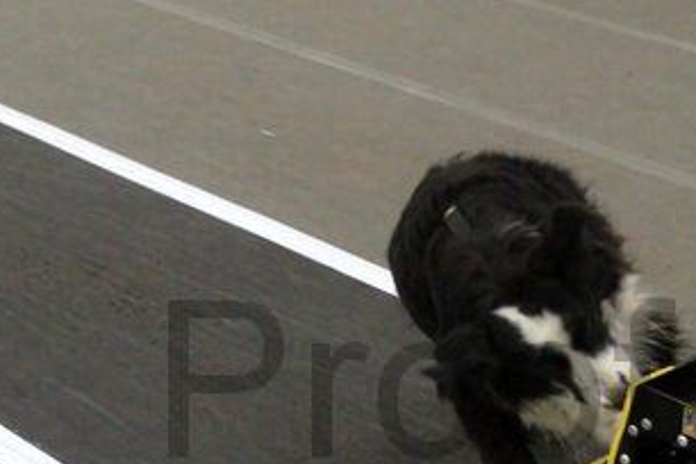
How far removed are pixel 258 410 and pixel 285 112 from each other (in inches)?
74.8

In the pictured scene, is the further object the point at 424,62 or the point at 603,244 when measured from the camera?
the point at 424,62

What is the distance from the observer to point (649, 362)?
10.3 ft

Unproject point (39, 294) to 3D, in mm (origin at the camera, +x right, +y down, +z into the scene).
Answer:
(-726, 148, 4011)

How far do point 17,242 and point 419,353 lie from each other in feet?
3.84

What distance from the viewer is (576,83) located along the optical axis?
553 cm

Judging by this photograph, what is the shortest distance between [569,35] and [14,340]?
9.39ft

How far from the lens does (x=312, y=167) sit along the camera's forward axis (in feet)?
15.8

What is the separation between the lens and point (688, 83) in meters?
5.53

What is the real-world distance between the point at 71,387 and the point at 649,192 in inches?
71.3

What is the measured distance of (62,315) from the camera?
391cm

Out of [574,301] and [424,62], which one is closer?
[574,301]

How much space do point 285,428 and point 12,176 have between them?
1.60m

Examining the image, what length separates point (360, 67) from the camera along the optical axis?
567 cm

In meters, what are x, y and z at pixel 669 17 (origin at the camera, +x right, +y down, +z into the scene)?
(1.20, -0.80, 6.23)

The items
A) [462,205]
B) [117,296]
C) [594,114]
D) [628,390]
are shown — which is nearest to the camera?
[628,390]

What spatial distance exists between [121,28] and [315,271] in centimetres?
222

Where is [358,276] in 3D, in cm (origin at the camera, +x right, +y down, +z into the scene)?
(3, 11, 412)

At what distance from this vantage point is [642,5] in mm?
6369

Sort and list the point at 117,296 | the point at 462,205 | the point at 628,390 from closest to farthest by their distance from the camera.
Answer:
the point at 628,390 < the point at 462,205 < the point at 117,296

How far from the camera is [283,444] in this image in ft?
11.1

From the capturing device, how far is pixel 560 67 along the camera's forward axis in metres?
5.68

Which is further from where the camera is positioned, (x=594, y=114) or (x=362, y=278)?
(x=594, y=114)
